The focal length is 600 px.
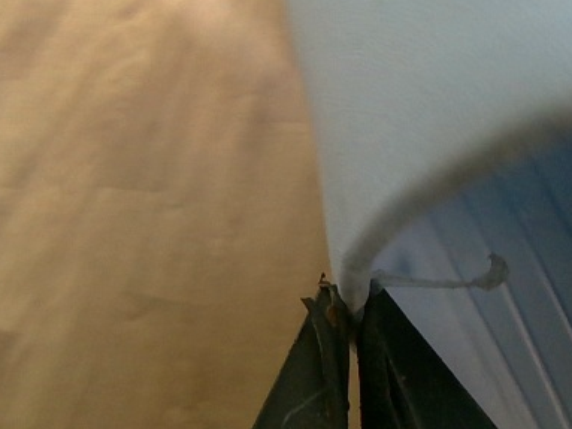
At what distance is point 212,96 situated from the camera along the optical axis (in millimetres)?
801

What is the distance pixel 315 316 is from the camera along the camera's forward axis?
0.089 meters

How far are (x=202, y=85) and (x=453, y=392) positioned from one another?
2.563ft

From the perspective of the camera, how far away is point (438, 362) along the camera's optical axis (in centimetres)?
8.0

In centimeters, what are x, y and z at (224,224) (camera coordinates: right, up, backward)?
(-7.0, -1.1, -68.8)

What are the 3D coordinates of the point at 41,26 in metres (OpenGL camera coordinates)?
(-0.424, 0.325, -1.011)

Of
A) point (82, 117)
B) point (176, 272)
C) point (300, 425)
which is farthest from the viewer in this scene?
point (82, 117)

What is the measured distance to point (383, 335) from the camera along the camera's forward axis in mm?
85

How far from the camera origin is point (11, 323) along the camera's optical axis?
72.5 cm

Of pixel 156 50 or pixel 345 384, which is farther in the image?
pixel 156 50

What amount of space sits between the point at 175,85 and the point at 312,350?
2.606 ft

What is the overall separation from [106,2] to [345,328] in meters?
1.023

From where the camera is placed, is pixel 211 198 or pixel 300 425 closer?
pixel 300 425

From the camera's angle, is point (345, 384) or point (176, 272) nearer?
point (345, 384)

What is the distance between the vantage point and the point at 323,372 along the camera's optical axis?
0.078 m

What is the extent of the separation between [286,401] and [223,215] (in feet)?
2.048

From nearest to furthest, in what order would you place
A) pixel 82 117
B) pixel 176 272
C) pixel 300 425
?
pixel 300 425 → pixel 176 272 → pixel 82 117

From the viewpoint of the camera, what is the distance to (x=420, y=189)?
0.086 meters

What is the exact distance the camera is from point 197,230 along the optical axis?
696mm

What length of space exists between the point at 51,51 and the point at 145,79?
0.221 meters

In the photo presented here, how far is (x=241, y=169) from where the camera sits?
0.720m

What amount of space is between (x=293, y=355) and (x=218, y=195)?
637 millimetres

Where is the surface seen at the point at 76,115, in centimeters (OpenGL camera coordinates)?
(-30.6, 14.5, -86.7)
